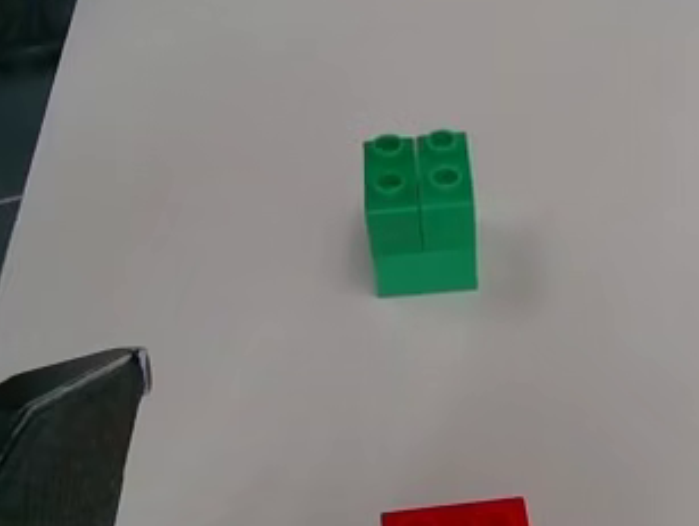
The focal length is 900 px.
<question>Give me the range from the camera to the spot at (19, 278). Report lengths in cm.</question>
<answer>29.5 cm.</answer>
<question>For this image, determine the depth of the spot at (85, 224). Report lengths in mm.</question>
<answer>308 mm.</answer>
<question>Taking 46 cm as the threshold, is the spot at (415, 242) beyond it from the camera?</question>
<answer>No.</answer>
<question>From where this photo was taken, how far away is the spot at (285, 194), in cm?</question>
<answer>30.2 cm.</answer>
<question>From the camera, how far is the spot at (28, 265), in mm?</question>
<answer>299 mm.</answer>
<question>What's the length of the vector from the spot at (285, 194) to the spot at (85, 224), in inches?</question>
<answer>2.7 in.</answer>
